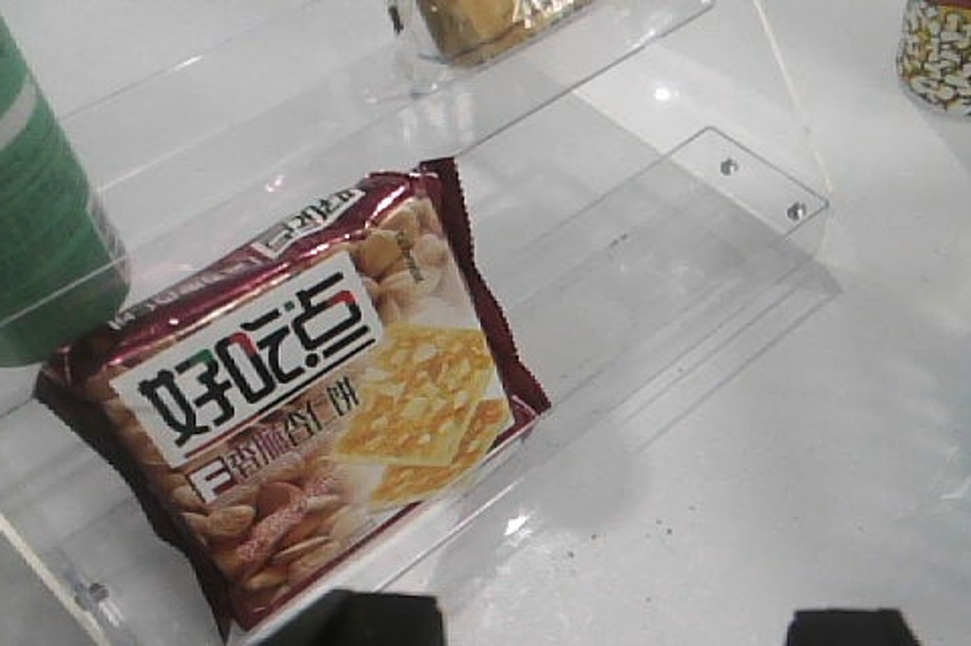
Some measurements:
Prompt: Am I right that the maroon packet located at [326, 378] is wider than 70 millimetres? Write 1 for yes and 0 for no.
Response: 1

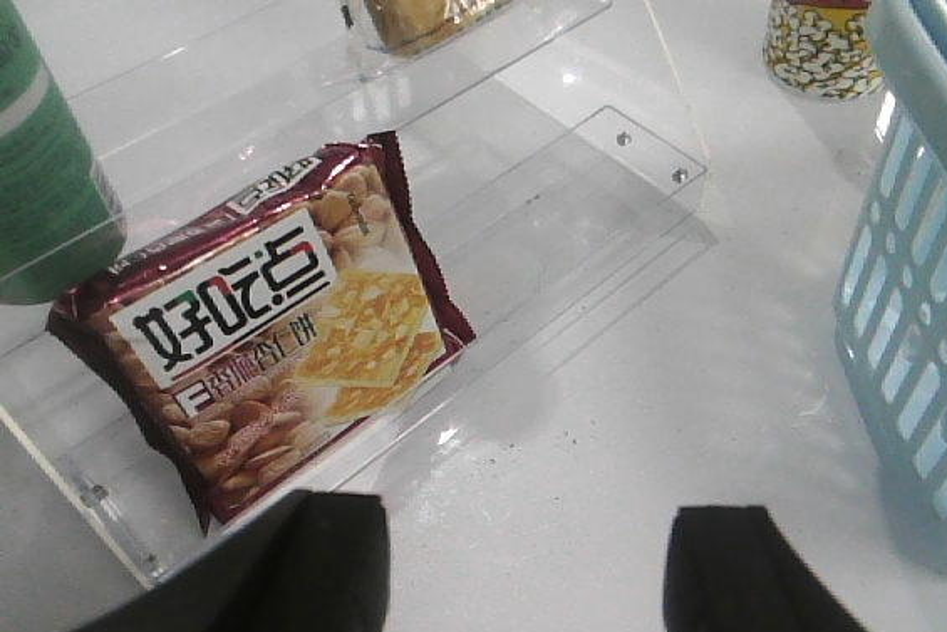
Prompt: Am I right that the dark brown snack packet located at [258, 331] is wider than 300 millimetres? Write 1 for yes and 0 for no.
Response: 0

